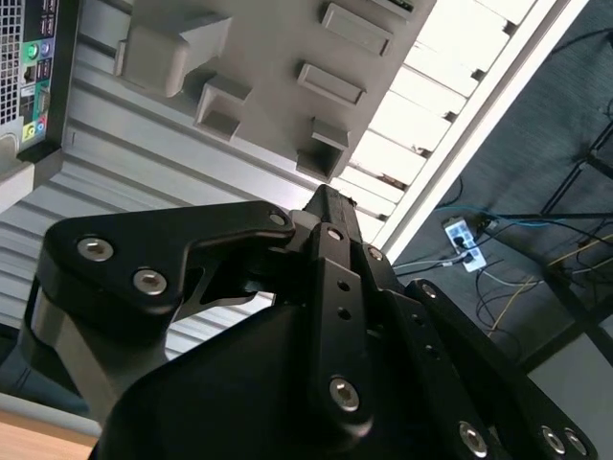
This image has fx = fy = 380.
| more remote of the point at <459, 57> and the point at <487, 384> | point at <459, 57> |
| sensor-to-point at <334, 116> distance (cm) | 34.1 |
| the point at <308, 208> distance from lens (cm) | 16.4 |
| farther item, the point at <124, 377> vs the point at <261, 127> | point at <261, 127> |
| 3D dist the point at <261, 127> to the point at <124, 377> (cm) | 30.6 |
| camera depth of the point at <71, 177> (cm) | 39.2 |
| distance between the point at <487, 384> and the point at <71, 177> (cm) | 42.5 |
